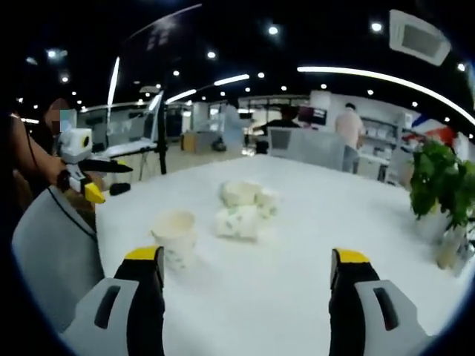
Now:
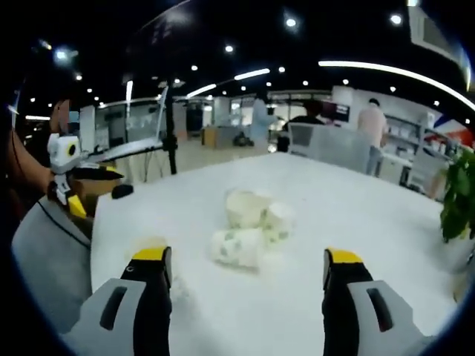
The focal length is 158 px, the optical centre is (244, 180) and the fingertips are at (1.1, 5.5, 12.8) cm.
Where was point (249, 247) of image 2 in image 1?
[248, 221]
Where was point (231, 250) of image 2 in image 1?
[234, 223]
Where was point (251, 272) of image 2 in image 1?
[250, 243]
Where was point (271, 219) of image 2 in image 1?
[262, 200]
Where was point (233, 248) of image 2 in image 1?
[236, 222]
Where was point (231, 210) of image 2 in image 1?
[231, 193]
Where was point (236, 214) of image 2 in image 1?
[235, 196]
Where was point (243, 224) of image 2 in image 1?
[241, 203]
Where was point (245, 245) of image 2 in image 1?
[245, 220]
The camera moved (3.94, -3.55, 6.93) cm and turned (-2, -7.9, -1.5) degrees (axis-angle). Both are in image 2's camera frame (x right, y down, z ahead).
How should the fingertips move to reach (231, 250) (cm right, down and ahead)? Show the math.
In image 1: (234, 223)
Lens distortion: too large to triangulate
Depth by eye ≈ 22.1 cm
Right of the camera ≈ -2.0 cm
Down from the camera ≈ 10.5 cm
From the fingertips = (right, down, depth) - fingertips = (-2.0, 10.5, 22.1) - (1.1, 5.5, 12.8) = (-3.1, 5.0, 9.3) cm
Between the fingers? no
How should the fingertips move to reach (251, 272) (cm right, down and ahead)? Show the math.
In image 1: (250, 243)
Lens distortion: too large to triangulate
Depth by eye ≈ 22.9 cm
Right of the camera ≈ 1.2 cm
Down from the camera ≈ 15.2 cm
From the fingertips = (right, down, depth) - fingertips = (1.2, 15.2, 22.9) - (1.1, 5.5, 12.8) = (0.1, 9.7, 10.1) cm
Between the fingers? no
